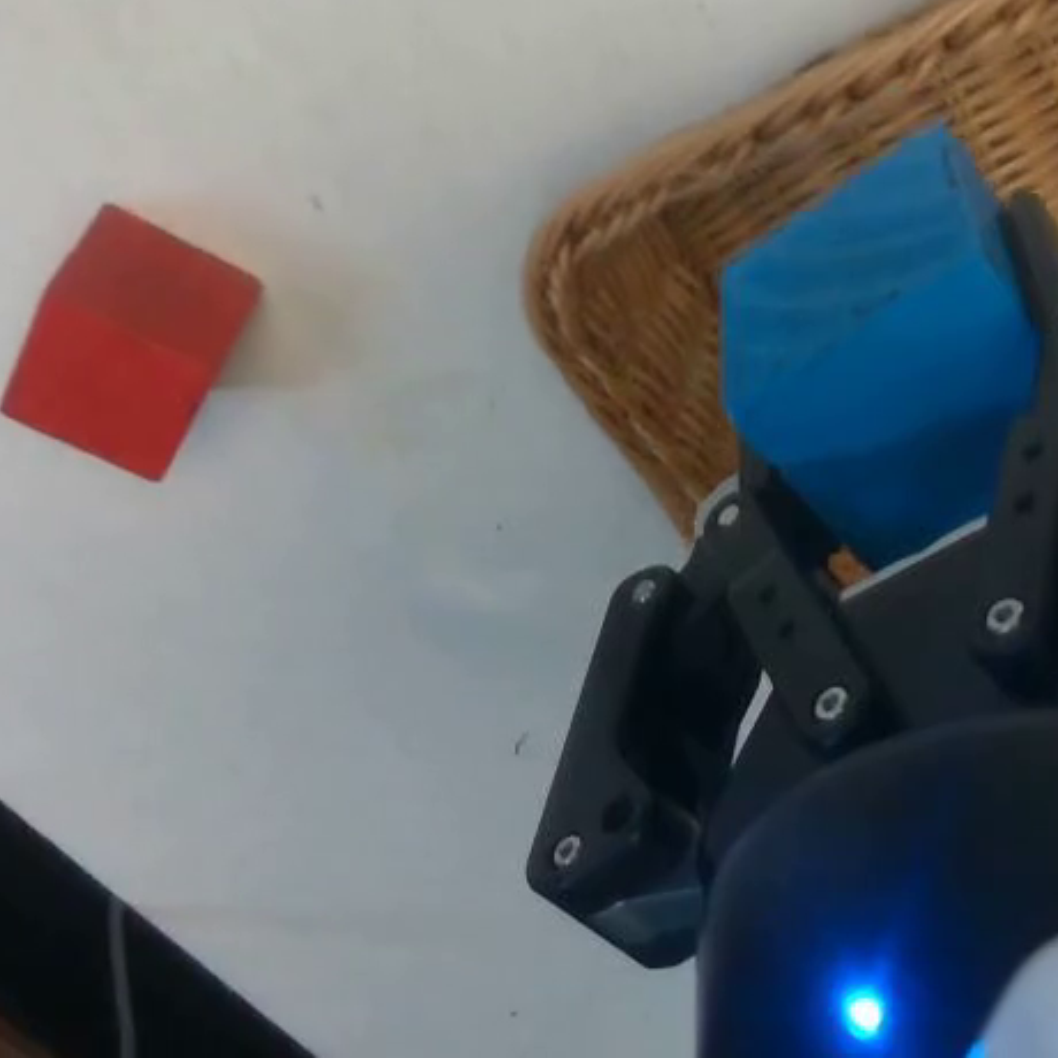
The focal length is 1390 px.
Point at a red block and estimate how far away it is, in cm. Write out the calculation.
Location: (127, 343)
Edge pixels: (76, 446), (179, 240)
Span in the image = sqrt((179 - 76)^2 + (446 - 240)^2) = 230 px
Physical span ≈ 6.7 cm
Depth = focal length * physical span / span in the image = 1390 * 6.7 / 230 = 40.5 cm
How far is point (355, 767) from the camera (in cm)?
58.5
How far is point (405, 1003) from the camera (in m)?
0.710
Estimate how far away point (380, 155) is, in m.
0.401
